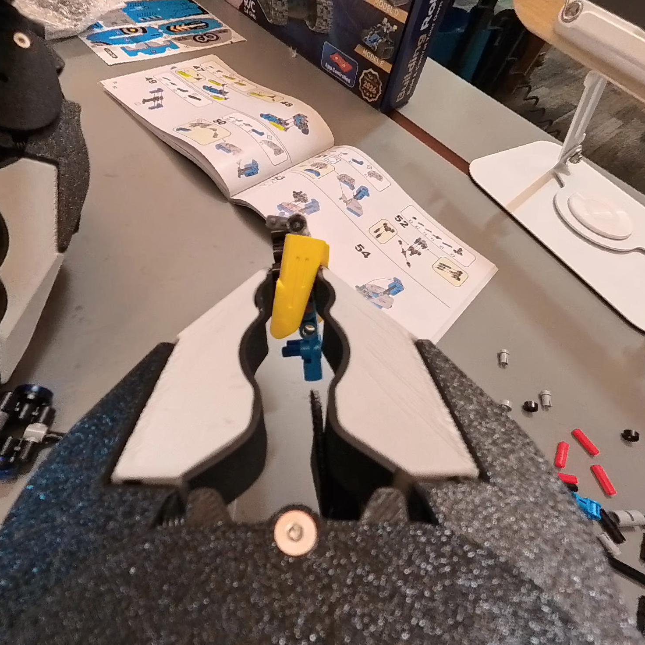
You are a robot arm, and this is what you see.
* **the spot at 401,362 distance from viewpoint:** 0.090 metres
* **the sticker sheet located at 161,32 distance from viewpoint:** 0.370 metres
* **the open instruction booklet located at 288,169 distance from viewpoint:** 0.299 metres
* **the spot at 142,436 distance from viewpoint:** 0.069 metres
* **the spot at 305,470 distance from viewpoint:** 0.186 metres
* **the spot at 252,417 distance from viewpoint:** 0.074 metres
